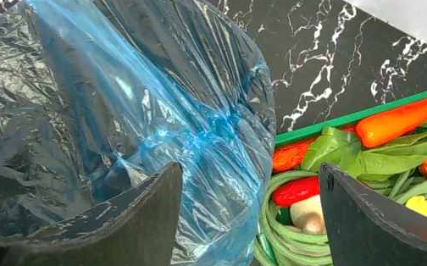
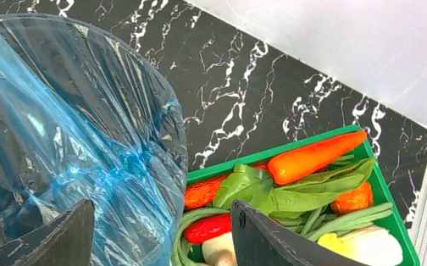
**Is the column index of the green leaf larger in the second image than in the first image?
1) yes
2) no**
2) no

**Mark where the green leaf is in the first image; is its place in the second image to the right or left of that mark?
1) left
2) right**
1) left

